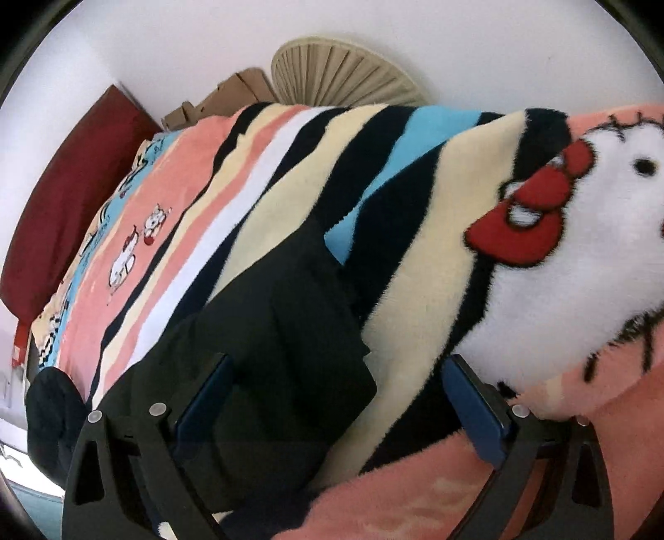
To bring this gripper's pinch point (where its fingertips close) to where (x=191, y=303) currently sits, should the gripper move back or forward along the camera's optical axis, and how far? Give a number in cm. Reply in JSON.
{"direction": "forward", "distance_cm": 9.4}

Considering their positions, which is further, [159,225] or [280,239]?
[159,225]

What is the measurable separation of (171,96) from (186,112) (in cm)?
11.8

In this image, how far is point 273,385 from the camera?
11.2 centimetres

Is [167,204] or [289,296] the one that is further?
[167,204]

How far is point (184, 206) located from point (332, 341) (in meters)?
0.377

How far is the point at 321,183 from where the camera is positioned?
17.9 cm

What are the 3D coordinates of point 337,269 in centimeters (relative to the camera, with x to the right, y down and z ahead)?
(0.0, -0.8, 13.9)

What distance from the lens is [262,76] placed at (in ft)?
1.166

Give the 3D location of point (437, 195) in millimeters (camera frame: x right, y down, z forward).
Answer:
(53, -47, 123)

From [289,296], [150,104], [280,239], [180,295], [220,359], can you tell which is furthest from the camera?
[150,104]

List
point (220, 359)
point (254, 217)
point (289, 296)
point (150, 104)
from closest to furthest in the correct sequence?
point (220, 359) → point (289, 296) → point (254, 217) → point (150, 104)

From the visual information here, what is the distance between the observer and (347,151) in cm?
18.1

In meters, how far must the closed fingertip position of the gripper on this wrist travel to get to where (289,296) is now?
0.039

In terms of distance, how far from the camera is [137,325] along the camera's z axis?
277mm

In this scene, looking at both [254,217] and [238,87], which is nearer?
[254,217]

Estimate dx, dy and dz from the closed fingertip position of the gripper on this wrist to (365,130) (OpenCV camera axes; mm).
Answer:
(23, -164, 56)

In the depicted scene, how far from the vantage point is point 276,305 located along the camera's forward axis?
128 mm

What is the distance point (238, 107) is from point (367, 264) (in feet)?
1.683

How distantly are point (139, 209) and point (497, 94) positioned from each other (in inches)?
31.77

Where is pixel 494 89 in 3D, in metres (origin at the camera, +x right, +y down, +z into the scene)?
(0.211, -0.261, 0.221)

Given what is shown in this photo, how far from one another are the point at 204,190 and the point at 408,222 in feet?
1.056

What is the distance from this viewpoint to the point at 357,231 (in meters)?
0.142

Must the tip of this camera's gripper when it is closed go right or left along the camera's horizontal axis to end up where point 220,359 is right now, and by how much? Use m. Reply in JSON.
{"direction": "left", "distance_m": 0.051}

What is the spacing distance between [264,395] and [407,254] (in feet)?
0.317

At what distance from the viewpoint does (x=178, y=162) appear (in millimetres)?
508

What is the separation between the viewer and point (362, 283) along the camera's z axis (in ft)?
0.436
